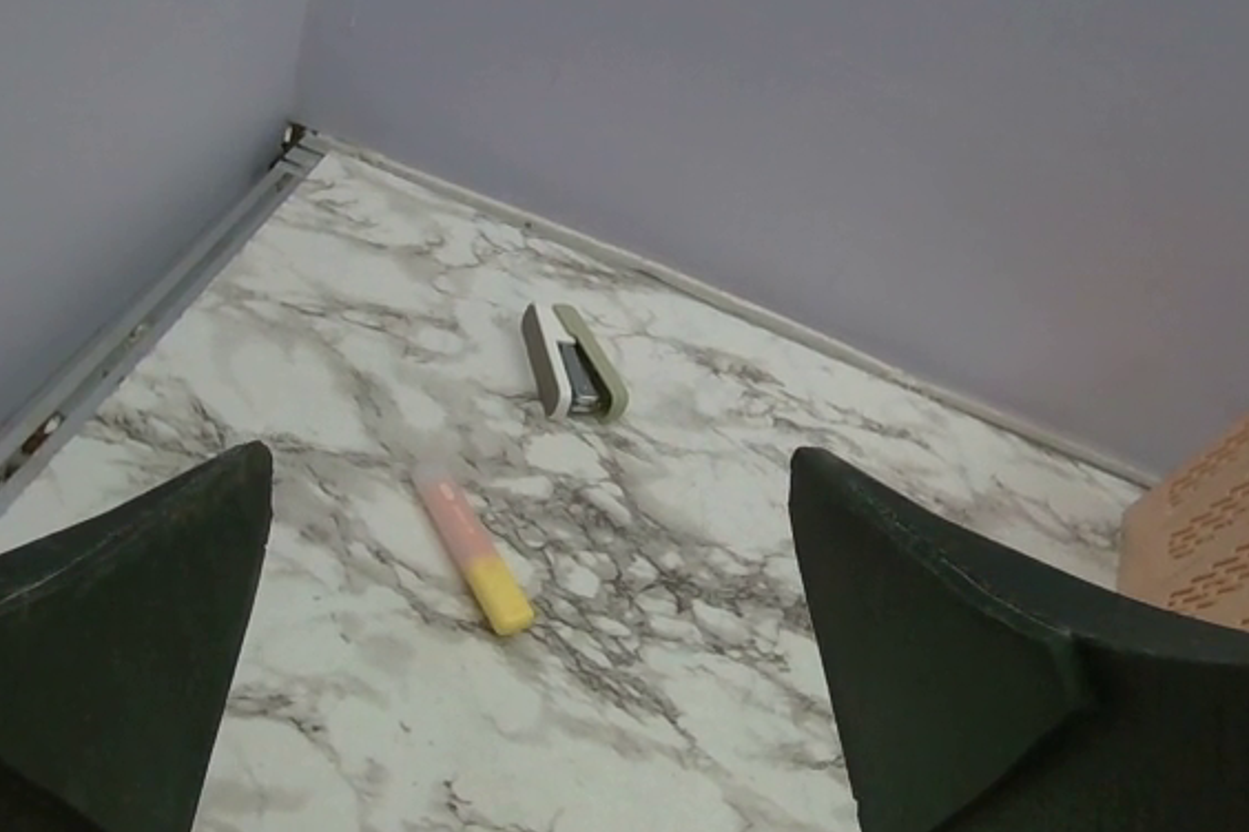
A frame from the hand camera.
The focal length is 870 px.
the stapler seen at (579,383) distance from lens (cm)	60.9
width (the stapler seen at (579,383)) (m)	0.052
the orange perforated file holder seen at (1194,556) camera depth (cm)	62.4
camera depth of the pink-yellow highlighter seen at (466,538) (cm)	48.5
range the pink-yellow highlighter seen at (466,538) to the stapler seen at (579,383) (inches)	6.4
